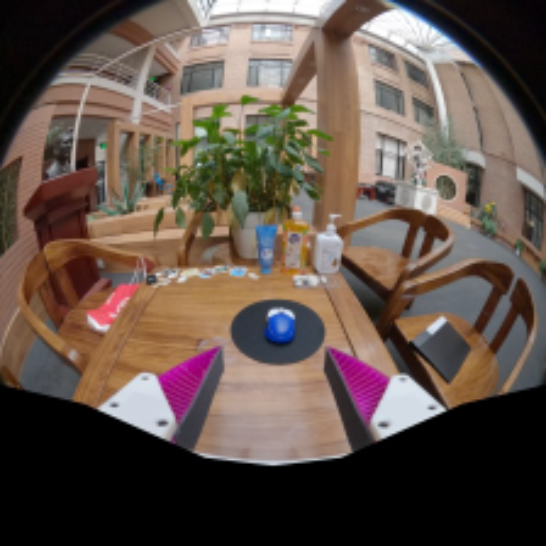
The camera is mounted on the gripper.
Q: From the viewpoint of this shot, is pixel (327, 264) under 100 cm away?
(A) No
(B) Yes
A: B
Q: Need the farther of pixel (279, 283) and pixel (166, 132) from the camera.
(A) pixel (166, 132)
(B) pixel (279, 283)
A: A
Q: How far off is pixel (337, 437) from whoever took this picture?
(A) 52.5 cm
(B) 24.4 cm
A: B
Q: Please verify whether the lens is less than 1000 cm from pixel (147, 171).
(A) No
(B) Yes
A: B
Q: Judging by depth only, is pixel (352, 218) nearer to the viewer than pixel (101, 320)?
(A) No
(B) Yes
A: A
